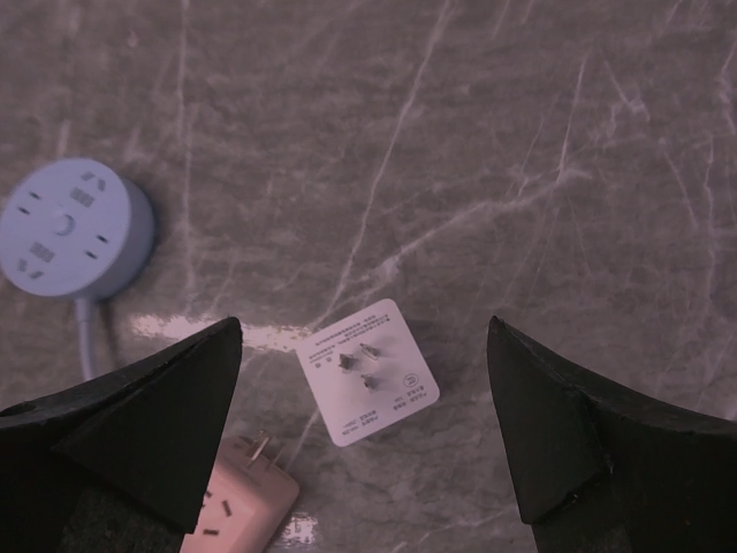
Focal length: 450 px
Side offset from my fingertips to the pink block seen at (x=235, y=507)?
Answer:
About 66 millimeters left.
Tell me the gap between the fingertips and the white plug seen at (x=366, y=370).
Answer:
The white plug seen at (x=366, y=370) is 90 millimeters away.
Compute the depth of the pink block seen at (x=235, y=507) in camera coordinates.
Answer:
It's about 228 millimeters away.
